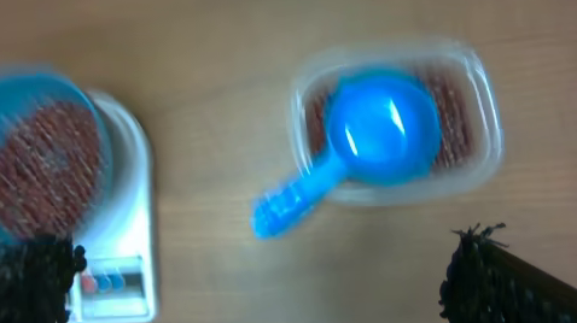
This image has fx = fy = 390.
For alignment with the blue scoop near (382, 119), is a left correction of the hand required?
No.
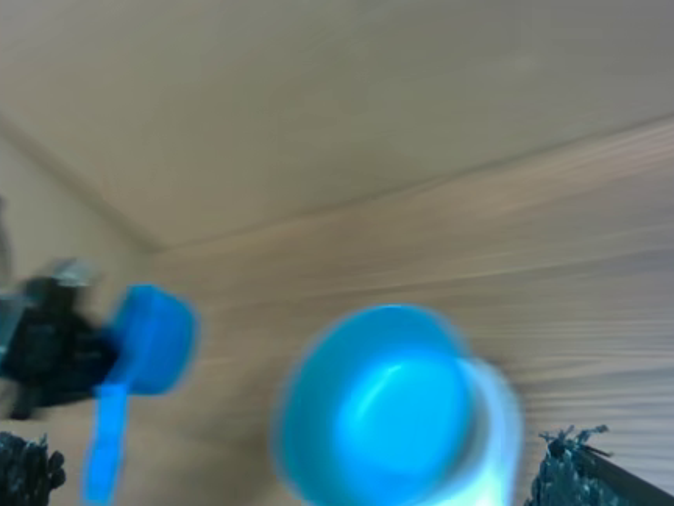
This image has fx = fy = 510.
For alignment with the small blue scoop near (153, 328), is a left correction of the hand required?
Yes.
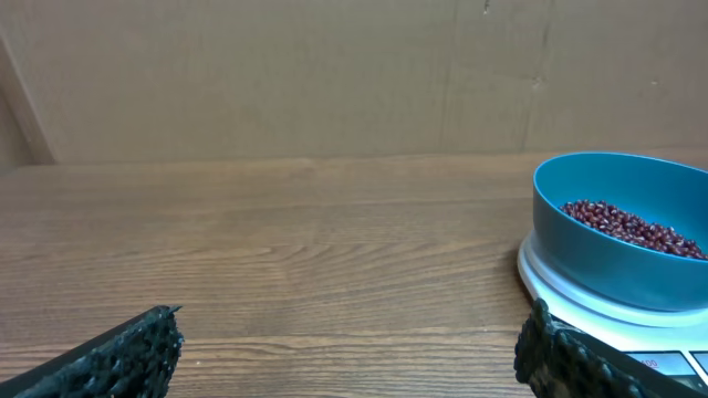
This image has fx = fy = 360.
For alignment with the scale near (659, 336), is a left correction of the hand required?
No.
